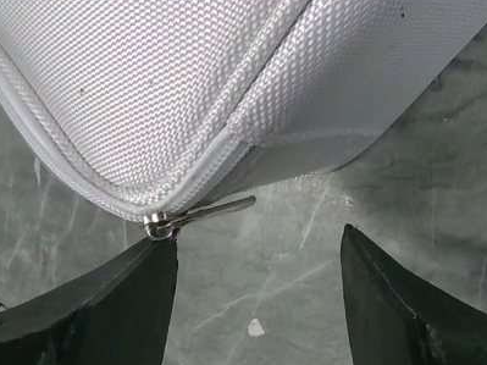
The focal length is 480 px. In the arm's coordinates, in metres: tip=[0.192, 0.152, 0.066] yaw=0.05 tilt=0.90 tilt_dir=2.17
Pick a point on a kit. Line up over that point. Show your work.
Kit: at (156, 23)
Where the gripper would land: (339, 208)
Offset right in the picture: about 0.000 m
Offset up in the picture: about 0.059 m
Picture right, in the arm's axes = (cos(yaw), sin(yaw)) = (cos(0.05), sin(0.05)) = (0.999, 0.050)
Picture up, in the arm's axes = (-sin(yaw), cos(yaw)) = (-0.050, 0.999)
Move = offset right * picture right + offset up * picture up = 0.000 * (0.999, 0.050) + 0.059 * (-0.050, 0.999) = (-0.003, 0.059) m
Target = tip + move = (0.192, 0.152) + (-0.003, 0.059) = (0.189, 0.211) m
Distance to move = sqrt((-0.003)^2 + 0.059^2) = 0.059 m
Already lined up (within 0.02 m)? 0.059 >= 0.02, so no
